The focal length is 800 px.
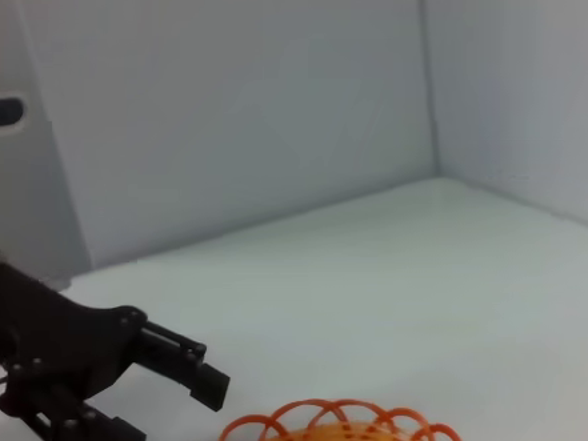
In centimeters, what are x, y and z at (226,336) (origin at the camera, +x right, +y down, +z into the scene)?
(-5.1, 8.7, 60.2)

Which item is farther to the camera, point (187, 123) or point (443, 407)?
point (187, 123)

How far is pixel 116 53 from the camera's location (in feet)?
2.507

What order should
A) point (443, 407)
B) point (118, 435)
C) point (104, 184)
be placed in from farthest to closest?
point (104, 184)
point (443, 407)
point (118, 435)

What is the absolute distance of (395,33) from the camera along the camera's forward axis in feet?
2.767

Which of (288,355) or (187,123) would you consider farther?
(187,123)

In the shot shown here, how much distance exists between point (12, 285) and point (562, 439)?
0.293 m

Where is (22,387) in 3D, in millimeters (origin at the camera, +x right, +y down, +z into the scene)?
(-120, 74, 363)

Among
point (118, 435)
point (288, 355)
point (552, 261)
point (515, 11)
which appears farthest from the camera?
point (515, 11)

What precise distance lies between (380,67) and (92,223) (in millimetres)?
335

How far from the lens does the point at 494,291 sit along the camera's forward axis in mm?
597

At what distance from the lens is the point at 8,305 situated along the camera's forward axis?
0.401 meters

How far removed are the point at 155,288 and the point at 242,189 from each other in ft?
0.539

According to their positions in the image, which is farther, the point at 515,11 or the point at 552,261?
the point at 515,11

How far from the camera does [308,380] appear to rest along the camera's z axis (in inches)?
20.44

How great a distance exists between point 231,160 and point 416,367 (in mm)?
377

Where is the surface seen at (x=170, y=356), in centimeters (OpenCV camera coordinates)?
(-6.2, 6.8, 40.6)

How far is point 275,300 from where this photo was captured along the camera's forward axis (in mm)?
648

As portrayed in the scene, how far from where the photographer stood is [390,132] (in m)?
0.871

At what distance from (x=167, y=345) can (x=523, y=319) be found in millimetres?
260

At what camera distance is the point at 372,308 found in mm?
604

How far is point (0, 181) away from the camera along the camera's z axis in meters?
0.970

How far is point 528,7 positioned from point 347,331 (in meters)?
0.326
